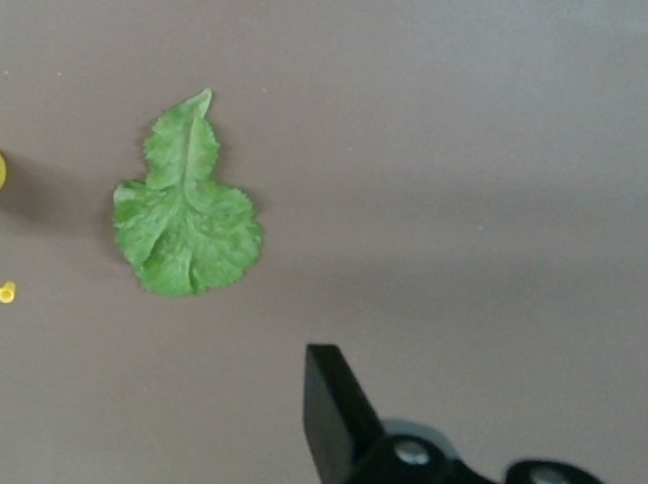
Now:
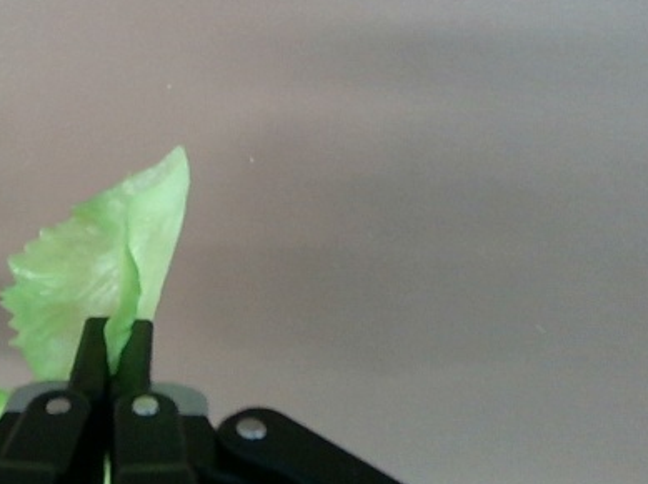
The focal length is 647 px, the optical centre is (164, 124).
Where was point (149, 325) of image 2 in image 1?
on the gripper
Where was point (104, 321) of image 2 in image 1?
on the gripper
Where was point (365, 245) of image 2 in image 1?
[346, 157]
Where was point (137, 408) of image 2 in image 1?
on the gripper
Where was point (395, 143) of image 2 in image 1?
[365, 81]
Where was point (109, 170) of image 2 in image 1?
[164, 95]
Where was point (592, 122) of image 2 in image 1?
[505, 68]
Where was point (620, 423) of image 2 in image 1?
[548, 310]
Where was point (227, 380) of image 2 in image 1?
[246, 262]
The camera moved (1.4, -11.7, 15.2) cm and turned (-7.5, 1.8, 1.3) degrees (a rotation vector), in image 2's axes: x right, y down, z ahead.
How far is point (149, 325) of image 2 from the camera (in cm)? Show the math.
Match in image 1: it moves with the camera, so can't triangulate
Depth ≈ 15.5 cm
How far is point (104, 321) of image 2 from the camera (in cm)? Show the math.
Match in image 1: it moves with the camera, so can't triangulate
Depth ≈ 15.5 cm
